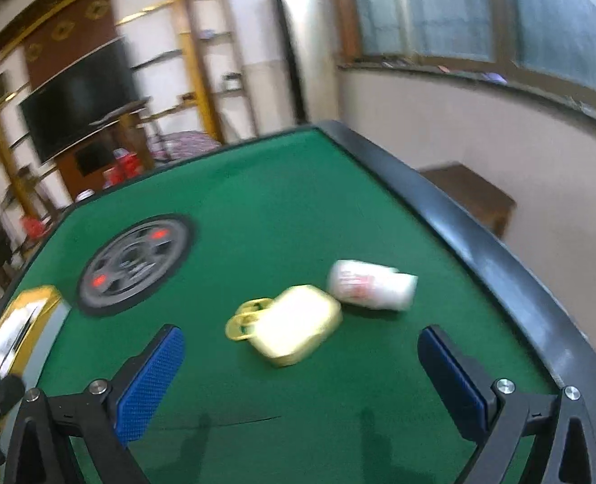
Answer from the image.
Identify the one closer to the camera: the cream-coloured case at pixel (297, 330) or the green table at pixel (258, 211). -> the cream-coloured case
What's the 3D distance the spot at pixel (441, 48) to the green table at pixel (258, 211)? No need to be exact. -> 1325 mm
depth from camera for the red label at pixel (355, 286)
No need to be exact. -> 209 mm
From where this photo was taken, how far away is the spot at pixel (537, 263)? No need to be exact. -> 719 mm
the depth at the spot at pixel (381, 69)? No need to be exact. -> 1344 mm
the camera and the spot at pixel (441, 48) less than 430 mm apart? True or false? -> false
